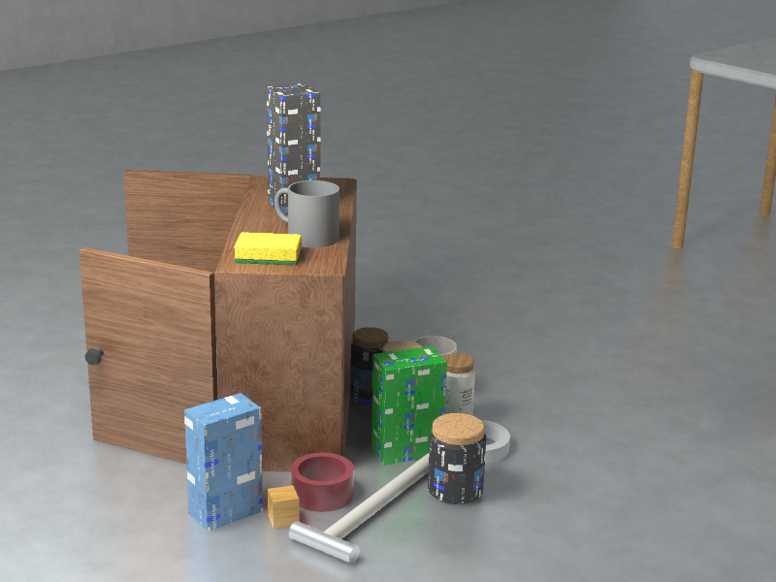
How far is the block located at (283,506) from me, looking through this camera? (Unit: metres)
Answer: Roughly 1.96 m.
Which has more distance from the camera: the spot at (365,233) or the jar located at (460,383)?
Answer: The spot at (365,233).
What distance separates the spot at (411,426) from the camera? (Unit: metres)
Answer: Roughly 2.14 m.
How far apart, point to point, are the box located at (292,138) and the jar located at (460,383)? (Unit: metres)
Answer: Roughly 0.50 m.
